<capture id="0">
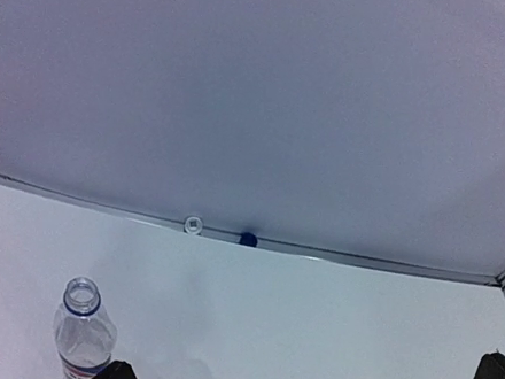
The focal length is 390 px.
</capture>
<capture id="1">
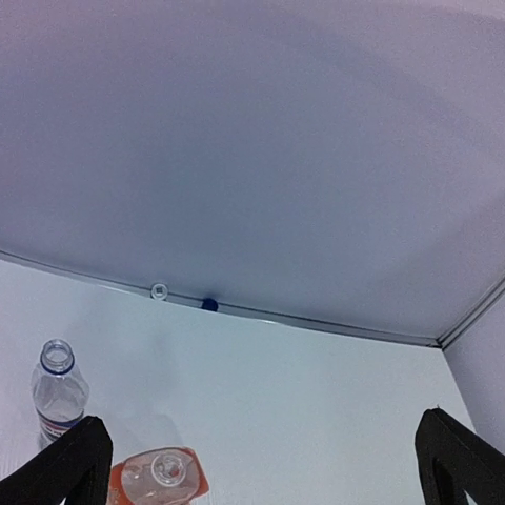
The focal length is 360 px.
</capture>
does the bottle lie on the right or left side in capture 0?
Left
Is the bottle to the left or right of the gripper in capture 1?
Left
